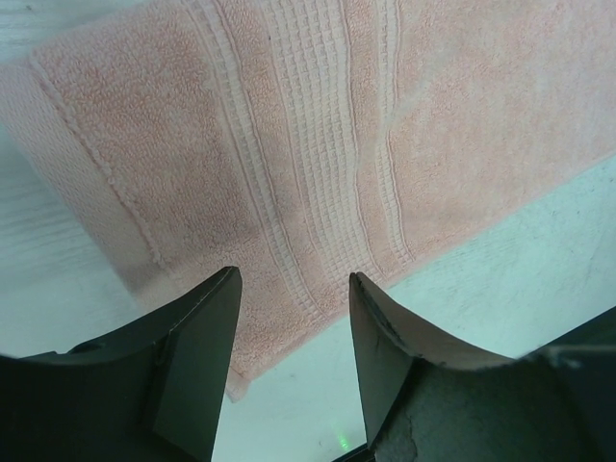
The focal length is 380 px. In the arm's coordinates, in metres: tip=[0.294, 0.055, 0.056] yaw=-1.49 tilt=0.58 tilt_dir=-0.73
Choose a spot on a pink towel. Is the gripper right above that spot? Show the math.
Pink towel: at (304, 143)
Where the gripper would land: (259, 233)
Error right in the picture ≈ 0.025 m
Error up in the picture ≈ 0.040 m
Picture right, in the arm's axes = (cos(yaw), sin(yaw)) = (cos(-1.49), sin(-1.49)) = (0.081, -0.997)
Picture up, in the arm's axes = (-sin(yaw), cos(yaw)) = (0.997, 0.081)
Move = error right * picture right + error up * picture up = 0.025 * (0.081, -0.997) + 0.040 * (0.997, 0.081) = (0.042, -0.022) m
Goal = tip + move = (0.294, 0.055) + (0.042, -0.022) = (0.336, 0.033) m
Distance to move = sqrt(0.042^2 + (-0.022)^2) = 0.047 m
Lined up (within 0.02 m)? 0.047 >= 0.02, so no
